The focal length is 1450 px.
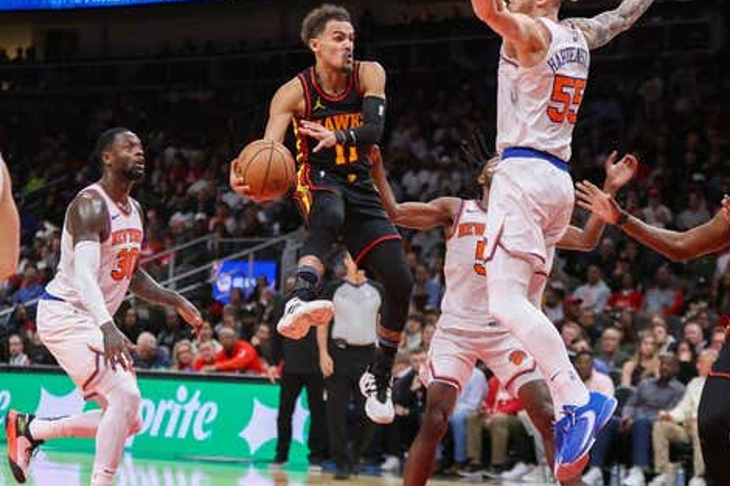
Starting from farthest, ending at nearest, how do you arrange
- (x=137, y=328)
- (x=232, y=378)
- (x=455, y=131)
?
(x=455, y=131), (x=137, y=328), (x=232, y=378)

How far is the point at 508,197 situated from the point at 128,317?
13.0 m

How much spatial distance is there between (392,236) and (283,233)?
1441 centimetres

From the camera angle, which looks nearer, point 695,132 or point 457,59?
point 695,132

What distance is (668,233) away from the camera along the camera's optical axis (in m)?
8.13

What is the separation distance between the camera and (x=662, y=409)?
1424 centimetres

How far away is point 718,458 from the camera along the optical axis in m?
7.60

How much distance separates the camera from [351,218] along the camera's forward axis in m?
8.33

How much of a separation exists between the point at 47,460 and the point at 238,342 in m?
2.63

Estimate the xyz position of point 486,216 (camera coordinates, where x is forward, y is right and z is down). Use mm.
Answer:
(7777, 653, -142)

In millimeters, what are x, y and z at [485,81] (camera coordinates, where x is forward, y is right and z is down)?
(24882, 2064, -2770)

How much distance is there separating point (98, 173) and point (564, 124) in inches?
858

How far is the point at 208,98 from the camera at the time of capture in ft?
94.8

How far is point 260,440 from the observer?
633 inches

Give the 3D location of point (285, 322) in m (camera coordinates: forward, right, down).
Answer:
(7.73, -0.43, 0.42)

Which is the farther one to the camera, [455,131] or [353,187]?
[455,131]

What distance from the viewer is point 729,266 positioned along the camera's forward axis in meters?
17.2

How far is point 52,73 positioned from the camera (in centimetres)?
3139

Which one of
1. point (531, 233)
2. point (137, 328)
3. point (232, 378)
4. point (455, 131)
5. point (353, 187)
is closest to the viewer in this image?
point (531, 233)

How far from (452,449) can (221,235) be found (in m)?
8.71

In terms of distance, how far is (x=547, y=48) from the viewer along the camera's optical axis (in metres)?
6.96

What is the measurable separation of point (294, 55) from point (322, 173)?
65.7ft

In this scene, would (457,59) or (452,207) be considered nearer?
(452,207)
